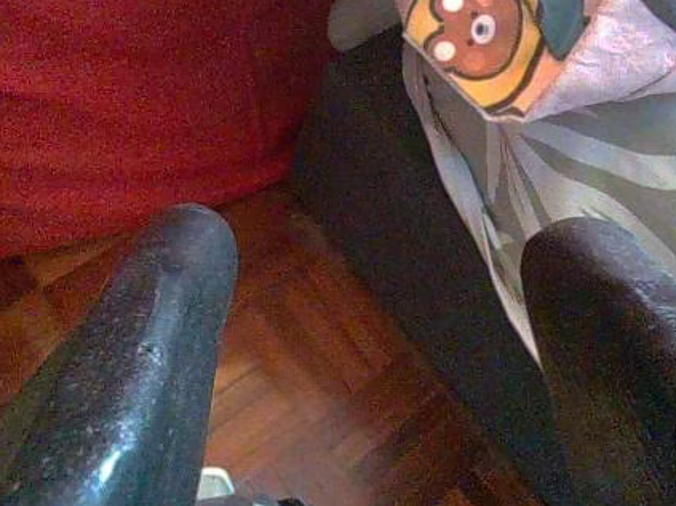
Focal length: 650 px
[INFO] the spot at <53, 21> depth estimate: 14.8in.
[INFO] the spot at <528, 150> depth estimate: 14.1in.
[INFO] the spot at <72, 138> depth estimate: 18.6in.
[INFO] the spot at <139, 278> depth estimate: 3.0in.
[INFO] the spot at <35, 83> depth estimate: 16.2in.
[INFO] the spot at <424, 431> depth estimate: 24.5in.
